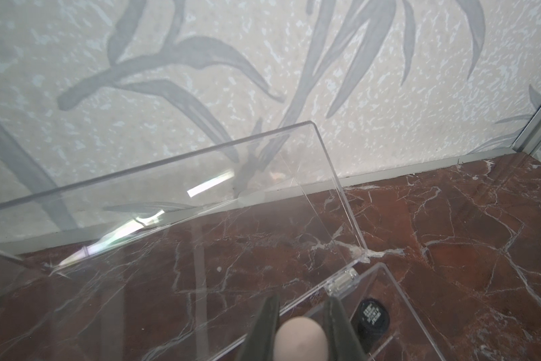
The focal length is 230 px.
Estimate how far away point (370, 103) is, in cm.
32.3
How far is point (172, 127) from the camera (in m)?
0.253
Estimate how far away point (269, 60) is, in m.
0.246
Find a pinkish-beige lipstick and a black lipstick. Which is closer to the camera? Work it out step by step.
Pinkish-beige lipstick: at (301, 346), depth ≈ 6.8 cm
Black lipstick: at (373, 316), depth ≈ 14.0 cm
Depths: 6.8 < 14.0
Closer to the camera: pinkish-beige lipstick
